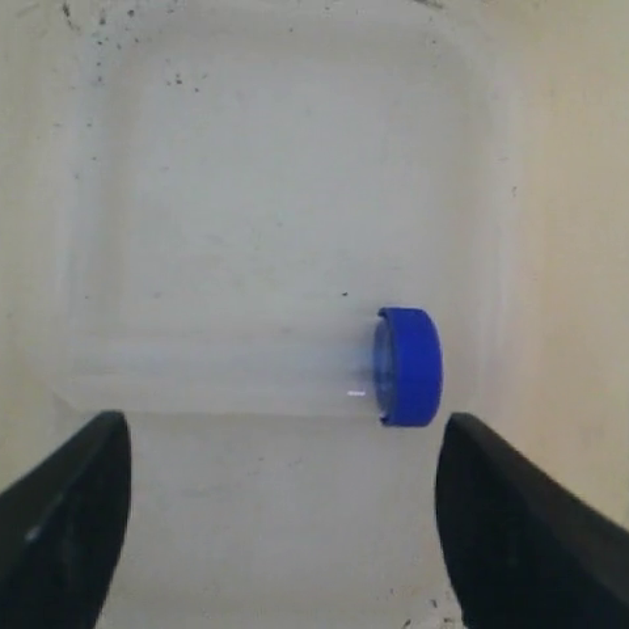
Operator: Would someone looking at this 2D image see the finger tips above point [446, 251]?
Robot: No
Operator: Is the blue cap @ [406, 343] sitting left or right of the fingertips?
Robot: Right
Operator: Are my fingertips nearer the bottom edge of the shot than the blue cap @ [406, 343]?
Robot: Yes
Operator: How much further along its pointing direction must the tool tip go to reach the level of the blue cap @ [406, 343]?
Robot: About 2.5 in
